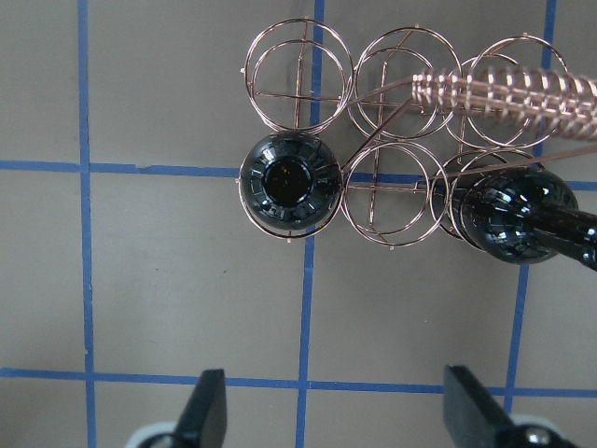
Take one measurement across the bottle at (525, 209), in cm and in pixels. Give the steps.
Physical size ≈ 7.1 cm
Edge pixels: (521, 263), (530, 166)
Size in the image = √((530 − 521)² + (263 − 166)²) = 97 px
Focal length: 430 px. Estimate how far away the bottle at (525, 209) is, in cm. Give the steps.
Distance = focal length × physical size ÷ size in the image = 430 × 7.1 ÷ 97 = 31.5 cm
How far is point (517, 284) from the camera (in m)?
0.48
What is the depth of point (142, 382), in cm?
49.5
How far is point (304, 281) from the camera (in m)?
0.48
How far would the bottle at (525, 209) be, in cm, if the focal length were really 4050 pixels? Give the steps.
Distance = focal length × physical size ÷ size in the image = 4050 × 7.1 ÷ 97 = 296.4 cm
